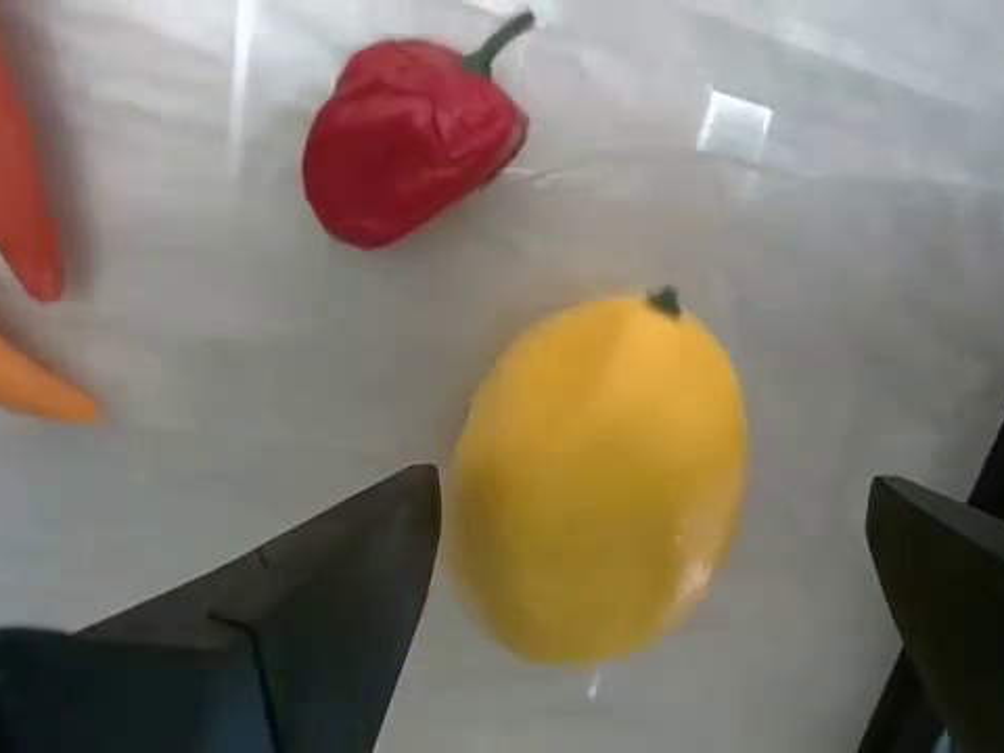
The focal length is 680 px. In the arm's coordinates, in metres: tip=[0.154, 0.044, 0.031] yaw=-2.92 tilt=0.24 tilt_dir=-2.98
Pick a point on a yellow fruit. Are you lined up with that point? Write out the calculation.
Yellow fruit: at (599, 471)
Spot straight below the gripper: (667, 497)
Offset right in the picture ≈ -0.011 m
Offset up in the picture ≈ 0.006 m
Picture right, in the arm's axes = (cos(yaw), sin(yaw)) = (cos(-2.92), sin(-2.92)) = (-0.976, -0.220)
Picture up, in the arm's axes = (-sin(yaw), cos(yaw)) = (0.220, -0.976)
Move = offset right * picture right + offset up * picture up = -0.011 * (-0.976, -0.220) + 0.006 * (0.220, -0.976) = (0.012, -0.003) m
Target = tip + move = (0.154, 0.044) + (0.012, -0.003) = (0.166, 0.041) m
Distance to move = sqrt(0.012^2 + (-0.003)^2) = 0.012 m
Lined up (within 0.02 m)? 0.012 < 0.02, so yes
